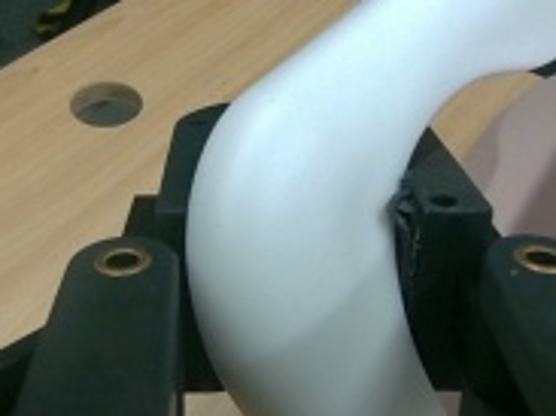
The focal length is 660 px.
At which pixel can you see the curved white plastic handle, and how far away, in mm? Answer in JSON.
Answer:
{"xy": [323, 271], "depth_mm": 86}

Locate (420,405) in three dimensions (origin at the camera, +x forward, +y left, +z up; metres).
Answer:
(0.095, -0.020, -0.028)

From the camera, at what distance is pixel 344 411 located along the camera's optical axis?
9.1 cm

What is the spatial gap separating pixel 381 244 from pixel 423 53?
3.0cm

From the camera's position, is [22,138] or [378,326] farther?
[22,138]

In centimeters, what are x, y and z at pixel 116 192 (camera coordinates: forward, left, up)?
(40.0, 9.9, 0.9)

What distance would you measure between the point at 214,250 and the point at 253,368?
0.02 metres

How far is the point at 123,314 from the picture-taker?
2.72 inches

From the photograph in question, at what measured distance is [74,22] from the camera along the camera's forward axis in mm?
1402

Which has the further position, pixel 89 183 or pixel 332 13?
pixel 332 13

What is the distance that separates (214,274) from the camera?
8.4cm

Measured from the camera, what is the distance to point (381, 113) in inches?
3.63

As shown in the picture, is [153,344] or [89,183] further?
[89,183]

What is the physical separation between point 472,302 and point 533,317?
0.048 feet

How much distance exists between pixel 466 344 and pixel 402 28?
0.04 m

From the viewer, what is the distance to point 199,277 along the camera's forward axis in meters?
0.09

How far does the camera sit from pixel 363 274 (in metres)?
0.09

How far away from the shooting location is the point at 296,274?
0.09 meters
